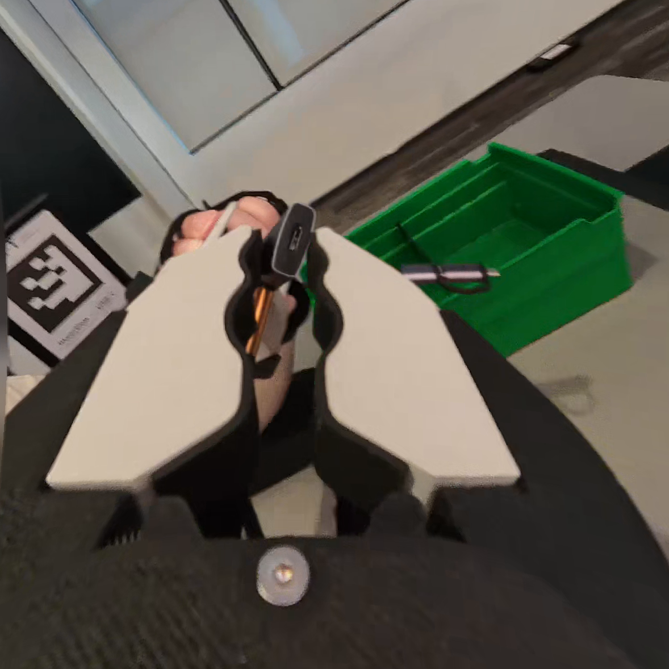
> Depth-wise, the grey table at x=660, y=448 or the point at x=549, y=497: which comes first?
point at x=549, y=497
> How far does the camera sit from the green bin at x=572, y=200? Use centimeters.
43.6
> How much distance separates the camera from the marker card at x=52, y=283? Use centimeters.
89.4
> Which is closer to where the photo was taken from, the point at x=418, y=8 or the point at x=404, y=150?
point at x=418, y=8
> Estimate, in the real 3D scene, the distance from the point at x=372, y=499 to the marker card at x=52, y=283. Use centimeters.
101.8
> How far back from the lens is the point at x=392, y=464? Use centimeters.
7.1
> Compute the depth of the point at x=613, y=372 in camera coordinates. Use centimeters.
39.2
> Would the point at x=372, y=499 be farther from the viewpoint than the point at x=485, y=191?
No
